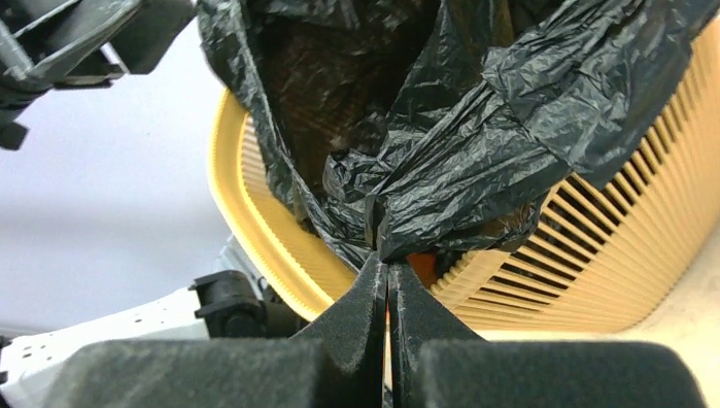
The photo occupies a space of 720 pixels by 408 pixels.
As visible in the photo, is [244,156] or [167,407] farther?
[244,156]

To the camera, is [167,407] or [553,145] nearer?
[167,407]

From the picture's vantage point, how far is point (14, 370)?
471 millimetres

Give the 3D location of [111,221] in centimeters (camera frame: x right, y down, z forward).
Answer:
(-40.1, 2.8, 75.1)

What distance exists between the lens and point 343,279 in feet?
0.82

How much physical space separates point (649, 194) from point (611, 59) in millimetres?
127

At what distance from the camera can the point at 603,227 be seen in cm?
21.6

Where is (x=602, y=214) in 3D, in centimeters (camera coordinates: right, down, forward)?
(11.7, 0.5, 20.7)

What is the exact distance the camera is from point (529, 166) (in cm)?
12.8

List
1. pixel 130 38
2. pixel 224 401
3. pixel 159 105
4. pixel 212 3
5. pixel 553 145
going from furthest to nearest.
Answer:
1. pixel 159 105
2. pixel 130 38
3. pixel 212 3
4. pixel 553 145
5. pixel 224 401

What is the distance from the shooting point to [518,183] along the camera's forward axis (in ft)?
0.42

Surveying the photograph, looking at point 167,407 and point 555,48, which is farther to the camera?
point 555,48

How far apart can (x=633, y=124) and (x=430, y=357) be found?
0.406 feet

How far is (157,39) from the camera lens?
1.099 ft

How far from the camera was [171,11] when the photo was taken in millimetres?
323

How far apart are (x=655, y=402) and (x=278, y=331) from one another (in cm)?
59.6

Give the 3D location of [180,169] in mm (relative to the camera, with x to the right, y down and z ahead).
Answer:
(-302, -58, 780)

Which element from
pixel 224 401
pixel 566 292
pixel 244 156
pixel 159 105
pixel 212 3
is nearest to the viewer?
pixel 224 401

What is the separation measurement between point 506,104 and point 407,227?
0.159 feet

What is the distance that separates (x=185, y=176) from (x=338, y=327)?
76.6 cm

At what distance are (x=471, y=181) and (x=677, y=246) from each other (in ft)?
0.80

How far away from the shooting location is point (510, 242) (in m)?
0.14

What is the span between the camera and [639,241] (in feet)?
0.80
